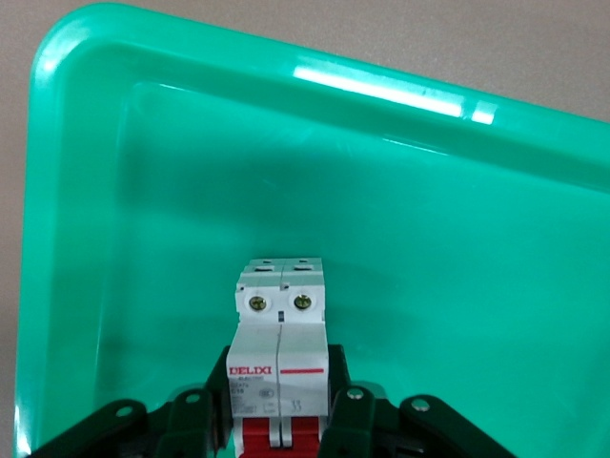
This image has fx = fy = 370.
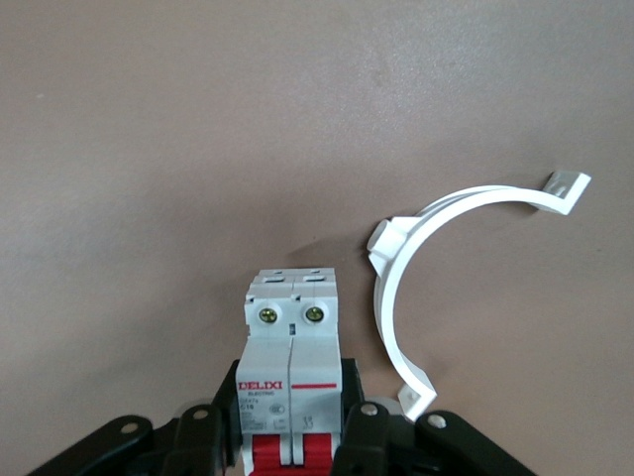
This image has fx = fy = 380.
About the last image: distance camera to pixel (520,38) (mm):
182
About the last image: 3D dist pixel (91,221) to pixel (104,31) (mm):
91
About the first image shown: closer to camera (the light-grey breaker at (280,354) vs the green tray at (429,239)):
light-grey breaker
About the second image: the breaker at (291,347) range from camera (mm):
148
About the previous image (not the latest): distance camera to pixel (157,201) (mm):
182
